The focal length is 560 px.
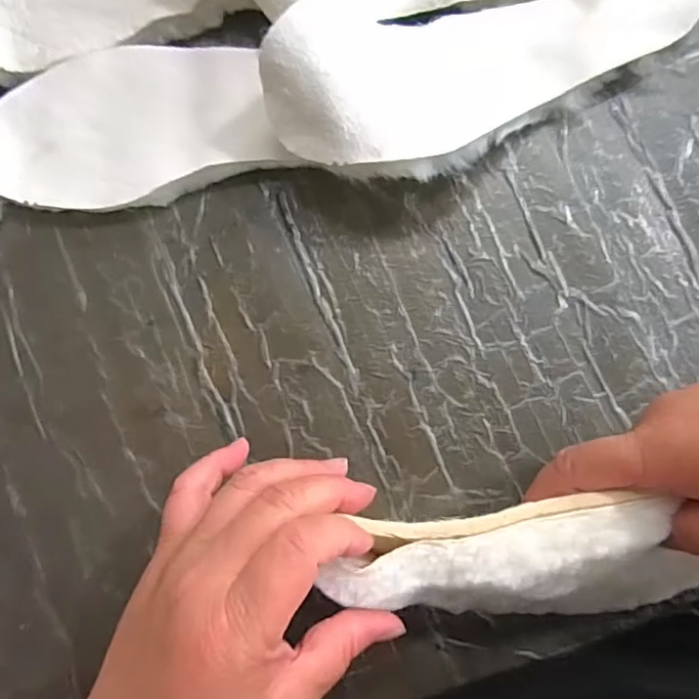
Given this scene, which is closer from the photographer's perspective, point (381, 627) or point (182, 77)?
point (381, 627)

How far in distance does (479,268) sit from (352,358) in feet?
0.297

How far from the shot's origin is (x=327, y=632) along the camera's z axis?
0.226 metres

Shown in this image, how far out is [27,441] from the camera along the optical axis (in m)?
0.350

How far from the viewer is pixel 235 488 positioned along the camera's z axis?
9.13 inches

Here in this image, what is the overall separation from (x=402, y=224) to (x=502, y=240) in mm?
59

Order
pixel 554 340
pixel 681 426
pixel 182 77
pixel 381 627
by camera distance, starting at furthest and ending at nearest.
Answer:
pixel 182 77
pixel 554 340
pixel 381 627
pixel 681 426

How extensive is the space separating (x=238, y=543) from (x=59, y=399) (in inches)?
7.73

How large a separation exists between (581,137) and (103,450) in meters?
0.335

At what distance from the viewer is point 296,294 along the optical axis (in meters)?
0.338

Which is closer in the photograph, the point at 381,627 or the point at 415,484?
the point at 381,627

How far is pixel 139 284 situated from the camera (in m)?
0.353

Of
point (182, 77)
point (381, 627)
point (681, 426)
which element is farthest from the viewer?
point (182, 77)

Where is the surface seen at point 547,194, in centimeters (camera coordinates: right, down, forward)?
(11.6, -9.0, 32.1)

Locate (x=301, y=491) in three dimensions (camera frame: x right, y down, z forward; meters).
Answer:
(-0.019, 0.057, 0.228)

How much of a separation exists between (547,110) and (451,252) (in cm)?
9.7

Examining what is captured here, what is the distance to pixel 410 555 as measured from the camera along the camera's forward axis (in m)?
0.231

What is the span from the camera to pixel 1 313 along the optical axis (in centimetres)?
36.3

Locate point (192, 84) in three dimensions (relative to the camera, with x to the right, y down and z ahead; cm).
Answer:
(-9.3, -15.7, 34.6)

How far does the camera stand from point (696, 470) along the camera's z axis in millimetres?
187

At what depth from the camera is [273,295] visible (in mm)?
340
